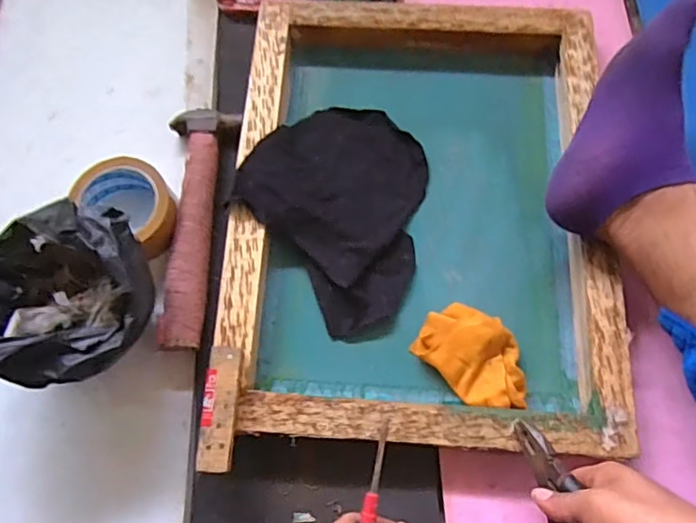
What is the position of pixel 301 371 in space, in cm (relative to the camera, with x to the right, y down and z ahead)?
(-4.5, 10.6, 54.3)

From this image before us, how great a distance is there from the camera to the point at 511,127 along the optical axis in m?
0.618

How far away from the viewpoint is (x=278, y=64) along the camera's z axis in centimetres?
60.2

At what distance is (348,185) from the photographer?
1.915ft

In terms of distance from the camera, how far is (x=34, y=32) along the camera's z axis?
64.8 cm

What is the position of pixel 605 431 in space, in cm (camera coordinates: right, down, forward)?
(22.2, 14.7, 48.7)

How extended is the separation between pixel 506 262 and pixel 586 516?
256 mm

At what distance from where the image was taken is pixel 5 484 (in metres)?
0.513

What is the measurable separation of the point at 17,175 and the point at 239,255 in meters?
0.268

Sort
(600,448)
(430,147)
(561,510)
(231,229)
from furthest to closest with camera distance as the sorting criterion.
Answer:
1. (430,147)
2. (231,229)
3. (600,448)
4. (561,510)

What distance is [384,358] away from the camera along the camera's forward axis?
1.793ft

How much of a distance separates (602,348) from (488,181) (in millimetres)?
204

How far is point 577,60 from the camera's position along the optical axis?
600mm

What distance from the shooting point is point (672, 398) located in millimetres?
519

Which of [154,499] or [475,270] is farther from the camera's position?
[475,270]

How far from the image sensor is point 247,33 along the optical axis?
64.5 centimetres

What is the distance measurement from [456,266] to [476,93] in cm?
20.5

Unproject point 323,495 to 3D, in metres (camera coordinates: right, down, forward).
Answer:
(-0.022, 0.210, 0.507)

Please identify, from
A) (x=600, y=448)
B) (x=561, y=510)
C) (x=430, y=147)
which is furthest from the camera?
(x=430, y=147)

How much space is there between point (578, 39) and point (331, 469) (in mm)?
513

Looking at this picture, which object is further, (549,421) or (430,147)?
(430,147)

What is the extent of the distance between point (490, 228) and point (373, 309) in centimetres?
15.2
